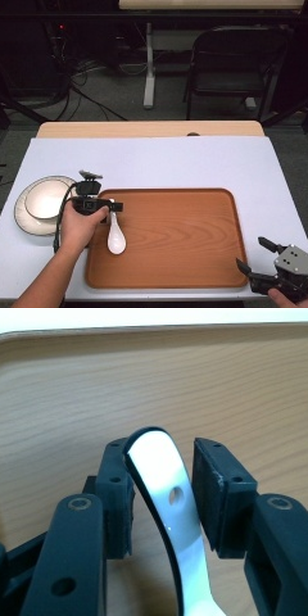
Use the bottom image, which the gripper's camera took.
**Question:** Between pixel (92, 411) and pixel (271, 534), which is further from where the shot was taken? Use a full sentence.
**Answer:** Between pixel (271, 534) and pixel (92, 411), the greater distance from the camera belongs to pixel (92, 411).

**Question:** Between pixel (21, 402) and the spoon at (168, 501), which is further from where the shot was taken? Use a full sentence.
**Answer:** Between the spoon at (168, 501) and pixel (21, 402), the greater distance from the camera belongs to pixel (21, 402).

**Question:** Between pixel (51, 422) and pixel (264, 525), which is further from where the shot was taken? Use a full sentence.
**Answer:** Between pixel (264, 525) and pixel (51, 422), the greater distance from the camera belongs to pixel (51, 422).

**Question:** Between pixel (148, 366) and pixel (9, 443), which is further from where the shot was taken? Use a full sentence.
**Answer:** Between pixel (9, 443) and pixel (148, 366), the greater distance from the camera belongs to pixel (148, 366).

